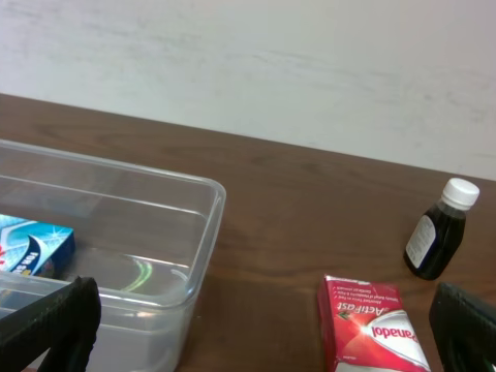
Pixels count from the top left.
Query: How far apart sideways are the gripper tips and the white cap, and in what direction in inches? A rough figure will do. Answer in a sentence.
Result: The left-right offset of the white cap with respect to the end effector is 8 inches right.
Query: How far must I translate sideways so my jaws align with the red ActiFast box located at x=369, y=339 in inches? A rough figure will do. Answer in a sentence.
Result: Measured sideways from the fingers, the position of the red ActiFast box is 3 inches right.
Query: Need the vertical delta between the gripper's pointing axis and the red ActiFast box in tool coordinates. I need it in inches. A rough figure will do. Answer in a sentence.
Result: Looking through the wrist camera, the vertical separation between the gripper's forward line and the red ActiFast box is 5 inches down.
